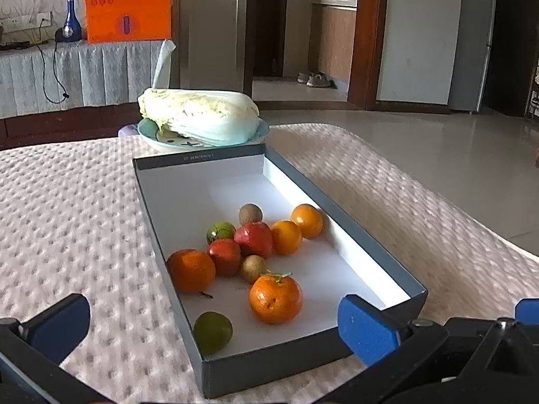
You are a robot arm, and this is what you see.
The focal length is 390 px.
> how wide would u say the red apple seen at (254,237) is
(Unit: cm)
3.3cm
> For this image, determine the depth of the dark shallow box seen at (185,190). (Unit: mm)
465mm
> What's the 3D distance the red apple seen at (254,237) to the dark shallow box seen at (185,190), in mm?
160mm
